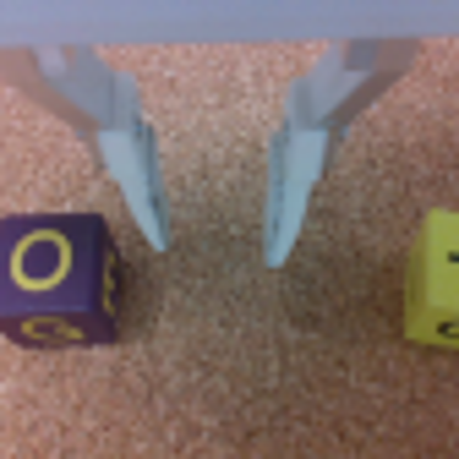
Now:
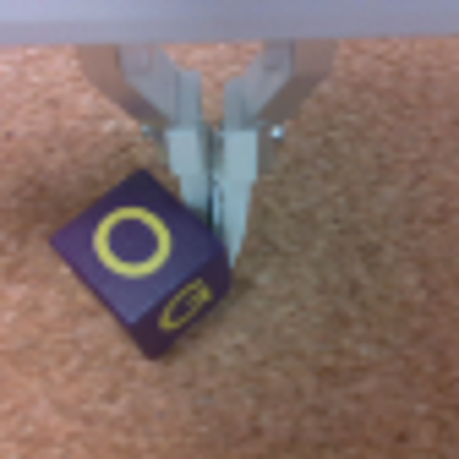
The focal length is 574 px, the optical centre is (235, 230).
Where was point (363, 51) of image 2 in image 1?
out of view
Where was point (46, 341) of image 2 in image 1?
out of view
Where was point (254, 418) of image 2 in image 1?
out of view
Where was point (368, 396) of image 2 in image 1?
out of view
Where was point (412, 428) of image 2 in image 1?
out of view
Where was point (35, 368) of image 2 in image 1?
out of view
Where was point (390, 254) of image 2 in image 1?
out of view
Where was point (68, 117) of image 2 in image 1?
out of view
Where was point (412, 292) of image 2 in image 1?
out of view
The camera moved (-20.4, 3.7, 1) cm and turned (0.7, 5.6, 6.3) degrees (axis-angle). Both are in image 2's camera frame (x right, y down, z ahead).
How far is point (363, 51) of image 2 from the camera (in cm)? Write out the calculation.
Same point in image 1: out of view, so can't triangulate
Depth ≈ 23.6 cm
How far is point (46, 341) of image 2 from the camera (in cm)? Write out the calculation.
Same point in image 1: out of view, so can't triangulate
Depth ≈ 18.0 cm
